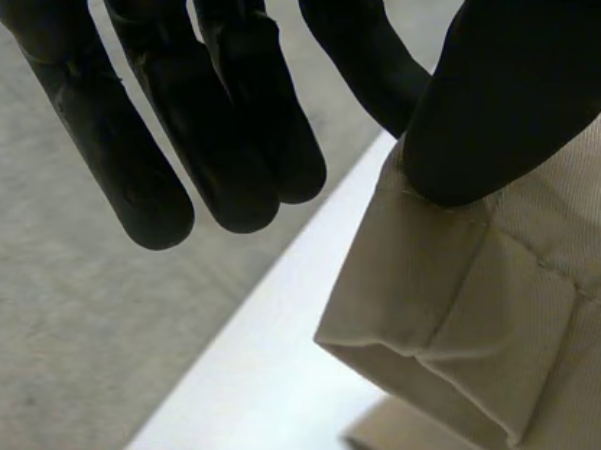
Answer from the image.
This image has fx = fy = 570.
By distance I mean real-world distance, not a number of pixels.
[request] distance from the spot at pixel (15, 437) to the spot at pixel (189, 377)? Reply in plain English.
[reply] Around 6 in.
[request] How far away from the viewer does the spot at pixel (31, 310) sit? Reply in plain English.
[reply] Around 21 in.
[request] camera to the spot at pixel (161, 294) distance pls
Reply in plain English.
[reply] Its depth is about 23 in.
